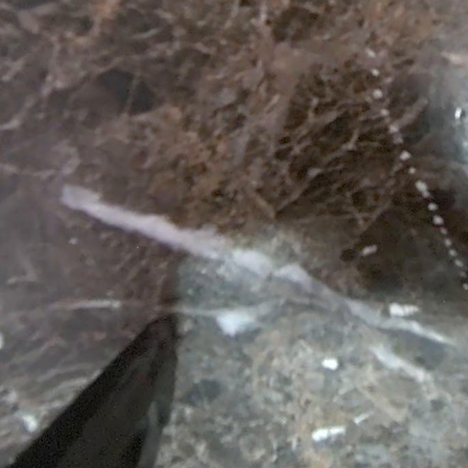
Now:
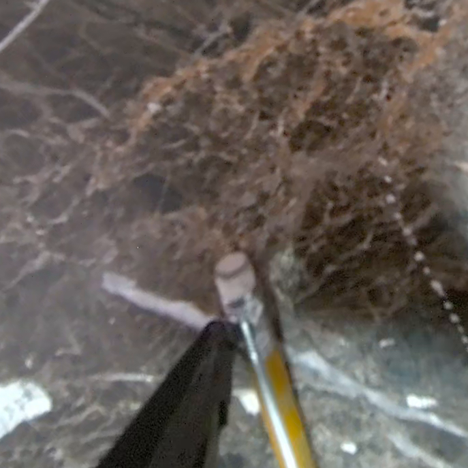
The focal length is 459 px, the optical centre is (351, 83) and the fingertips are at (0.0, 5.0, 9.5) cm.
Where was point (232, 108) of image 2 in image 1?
out of view
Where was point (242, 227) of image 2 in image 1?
[220, 128]
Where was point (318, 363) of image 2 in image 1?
[299, 275]
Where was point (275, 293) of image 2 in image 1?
[256, 201]
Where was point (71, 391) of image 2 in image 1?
[26, 324]
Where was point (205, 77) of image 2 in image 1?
out of view
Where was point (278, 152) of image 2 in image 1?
[261, 43]
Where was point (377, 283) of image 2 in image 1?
[361, 185]
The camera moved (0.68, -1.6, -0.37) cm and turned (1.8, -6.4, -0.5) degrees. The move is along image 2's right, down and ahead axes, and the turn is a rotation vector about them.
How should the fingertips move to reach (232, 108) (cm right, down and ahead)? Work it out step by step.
Match in image 1: out of view, so can't triangulate
Estimated depth ≈ 8.2 cm
Right of the camera = (x − centre x) × depth / focal length = (232 − 351) × 8.2 / 459 = -2.1 cm
Down from the camera = (y − centre y) × depth / focal length = (108 − 83) × 8.2 / 459 = 0.4 cm
Offset = (right, down, depth) − fingertips = (-2.1, 0.4, 8.2) − (0.0, 5.0, 9.5) = (-2.1, -4.6, -1.3) cm
If I closed now, would that point be between the fingertips? no
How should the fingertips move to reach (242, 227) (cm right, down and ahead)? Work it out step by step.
Match in image 1: (220, 128)
Lens distortion: small, but non-square pixels can throw off triangulation
Estimated depth ≈ 8.9 cm
Right of the camera ≈ -2.1 cm
Down from the camera ≈ 2.6 cm
Offset = (right, down, depth) − fingertips = (-2.1, 2.6, 8.9) − (0.0, 5.0, 9.5) = (-2.1, -2.4, -0.6) cm
If I closed now, would that point be between the fingertips? no
